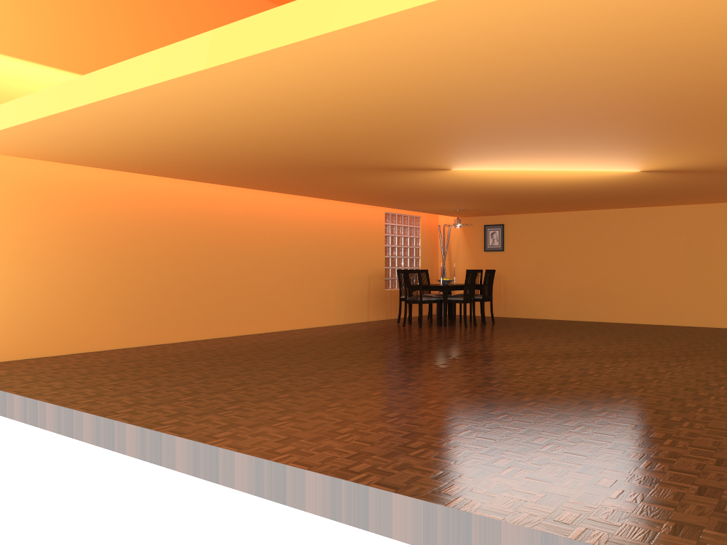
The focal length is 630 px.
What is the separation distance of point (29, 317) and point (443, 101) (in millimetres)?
4275

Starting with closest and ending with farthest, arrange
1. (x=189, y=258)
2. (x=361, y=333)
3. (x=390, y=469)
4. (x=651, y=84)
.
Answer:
(x=390, y=469) → (x=651, y=84) → (x=189, y=258) → (x=361, y=333)

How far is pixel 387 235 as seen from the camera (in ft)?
33.0

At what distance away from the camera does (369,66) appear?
2834 mm

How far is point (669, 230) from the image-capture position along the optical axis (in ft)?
29.6

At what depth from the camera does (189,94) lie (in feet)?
10.8

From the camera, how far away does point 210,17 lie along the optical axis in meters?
7.23

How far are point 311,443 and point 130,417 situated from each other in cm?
113

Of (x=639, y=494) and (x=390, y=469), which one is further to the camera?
(x=390, y=469)

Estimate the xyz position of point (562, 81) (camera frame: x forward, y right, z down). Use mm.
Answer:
(3055, 966, -928)

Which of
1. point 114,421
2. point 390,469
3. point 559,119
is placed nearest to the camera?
point 390,469

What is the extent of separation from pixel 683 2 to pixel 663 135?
2349mm

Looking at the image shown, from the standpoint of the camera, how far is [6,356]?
547 centimetres

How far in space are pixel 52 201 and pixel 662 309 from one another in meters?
7.99

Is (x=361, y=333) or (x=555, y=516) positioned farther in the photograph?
(x=361, y=333)

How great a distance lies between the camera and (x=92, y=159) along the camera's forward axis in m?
5.23

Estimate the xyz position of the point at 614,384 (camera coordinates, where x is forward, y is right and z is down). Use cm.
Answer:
(436, 174, 78)

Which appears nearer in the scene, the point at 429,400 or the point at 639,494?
the point at 639,494

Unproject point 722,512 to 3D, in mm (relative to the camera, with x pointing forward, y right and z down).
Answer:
(2075, 1183, 790)

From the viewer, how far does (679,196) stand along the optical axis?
7909 mm

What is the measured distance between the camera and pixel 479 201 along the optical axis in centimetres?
841

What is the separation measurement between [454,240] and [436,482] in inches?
353

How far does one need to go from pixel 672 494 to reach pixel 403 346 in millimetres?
4338
